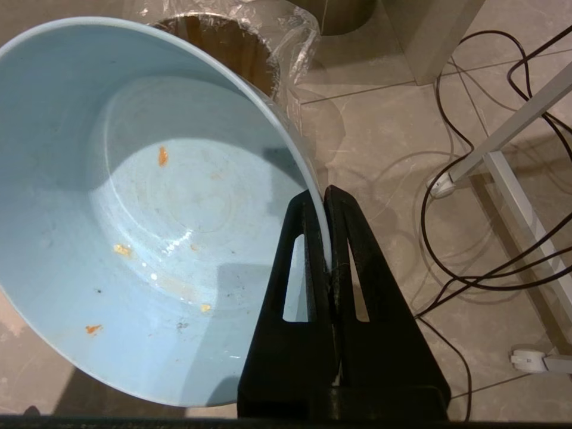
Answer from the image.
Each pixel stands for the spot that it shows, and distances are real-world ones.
distance between the spot at 443,342 and the spot at 521,266 - 21.6 cm
distance between the spot at 47,365 and the spot at 507,196 - 79.4 cm
camera range to the spot at 521,266 - 71.3 cm
the spot at 507,196 depth from viewpoint - 61.1 cm
the spot at 440,339 z-depth - 67.0 cm
